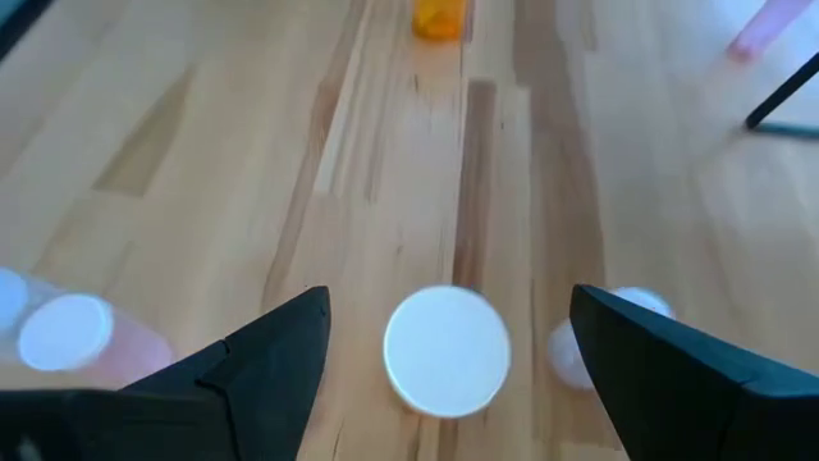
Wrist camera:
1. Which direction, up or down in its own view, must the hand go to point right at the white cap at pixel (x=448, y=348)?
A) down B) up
A) down
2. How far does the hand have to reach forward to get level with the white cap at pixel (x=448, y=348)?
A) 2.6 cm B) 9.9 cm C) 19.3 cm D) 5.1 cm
A) 2.6 cm
